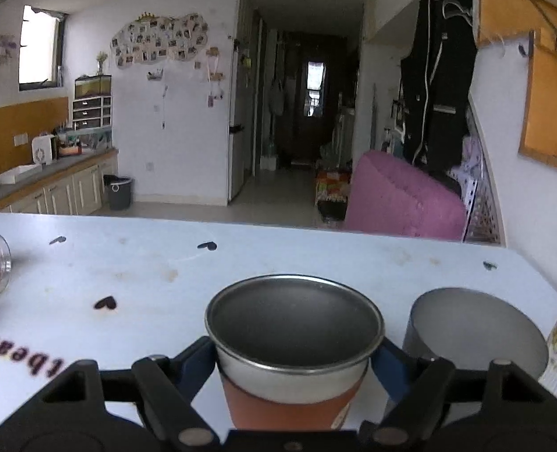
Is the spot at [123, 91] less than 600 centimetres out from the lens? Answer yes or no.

yes

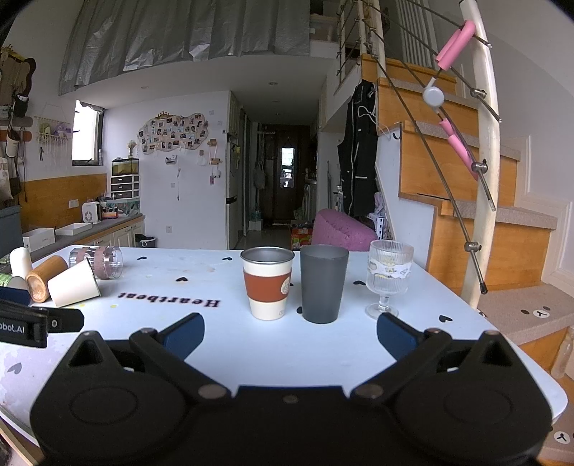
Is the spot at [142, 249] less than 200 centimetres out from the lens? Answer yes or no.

yes

